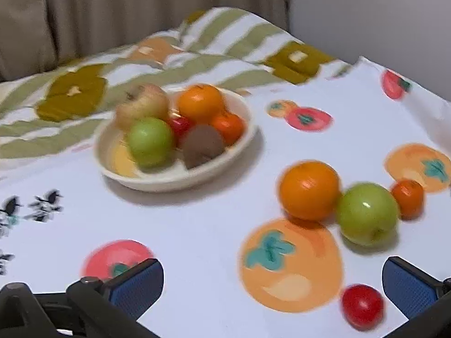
Input: Tell me how far into the scene the tangerine located at (309, 190) sits, measured from the camera.
Output: 29.3 cm
Input: Pick the farther one: the small red fruit located at (363, 305) or the plate located at (110, 149).
Output: The plate
Input: I want to know how far the small red fruit located at (363, 305) is from the tangerine located at (309, 190).
Output: 10.9 cm
Input: Is the tangerine located at (309, 190) more than 10 cm in width? Reply YES or NO.
Output: NO
